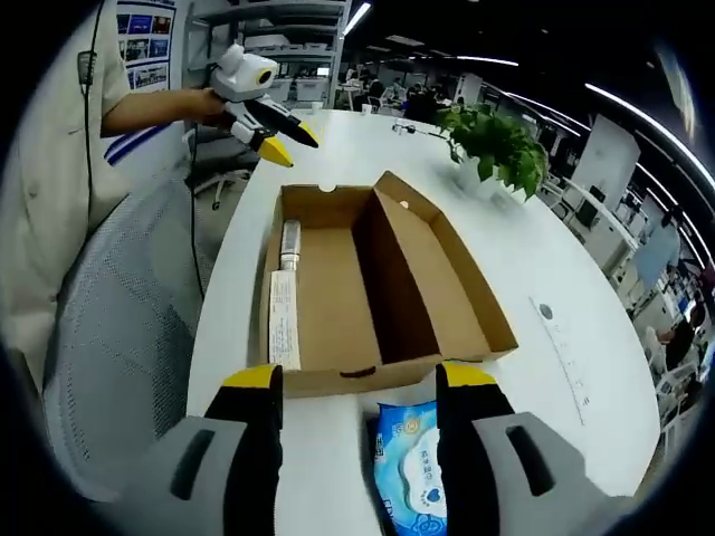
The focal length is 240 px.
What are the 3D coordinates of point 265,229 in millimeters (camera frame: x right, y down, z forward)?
(-169, -61, 400)

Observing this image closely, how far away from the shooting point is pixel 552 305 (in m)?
0.371

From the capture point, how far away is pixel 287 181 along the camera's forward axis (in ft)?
1.761

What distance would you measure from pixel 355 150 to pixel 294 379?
77.4cm

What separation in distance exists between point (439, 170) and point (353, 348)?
2.351 feet

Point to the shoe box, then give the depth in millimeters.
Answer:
[369,285], 341 millimeters

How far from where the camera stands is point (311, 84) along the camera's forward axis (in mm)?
1751

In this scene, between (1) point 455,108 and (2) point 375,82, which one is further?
(2) point 375,82

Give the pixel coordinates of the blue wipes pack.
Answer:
[411,470]

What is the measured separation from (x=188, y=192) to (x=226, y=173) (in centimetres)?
185.4

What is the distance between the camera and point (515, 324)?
0.327 m

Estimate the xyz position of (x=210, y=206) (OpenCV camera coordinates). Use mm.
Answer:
(-1236, -479, 1646)

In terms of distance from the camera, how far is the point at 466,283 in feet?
1.149

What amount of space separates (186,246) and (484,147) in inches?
27.56

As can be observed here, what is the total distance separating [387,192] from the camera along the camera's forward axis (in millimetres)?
389

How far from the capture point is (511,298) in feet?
1.209

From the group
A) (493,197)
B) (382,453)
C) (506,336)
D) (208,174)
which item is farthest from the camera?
(208,174)

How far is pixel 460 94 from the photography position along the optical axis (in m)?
4.509

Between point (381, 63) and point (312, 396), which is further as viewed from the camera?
point (381, 63)
